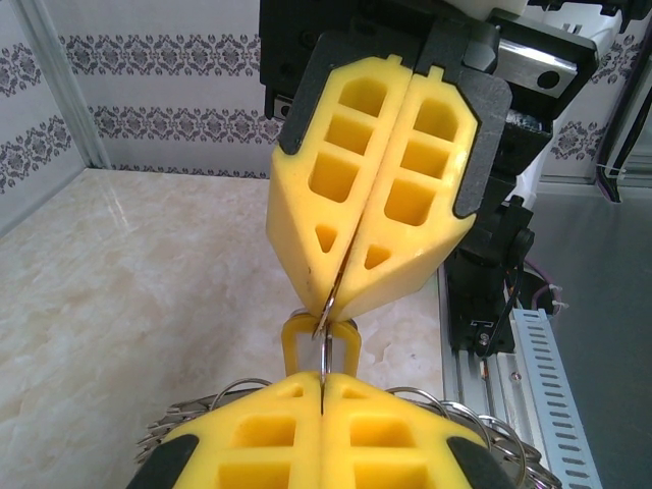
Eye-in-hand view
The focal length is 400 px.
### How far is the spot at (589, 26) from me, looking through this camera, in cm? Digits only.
36.8

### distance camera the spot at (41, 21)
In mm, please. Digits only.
715

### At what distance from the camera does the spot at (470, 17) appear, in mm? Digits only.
117

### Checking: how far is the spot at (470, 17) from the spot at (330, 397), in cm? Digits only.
11.3

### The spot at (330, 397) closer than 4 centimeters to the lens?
no

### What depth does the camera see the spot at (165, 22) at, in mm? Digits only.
687

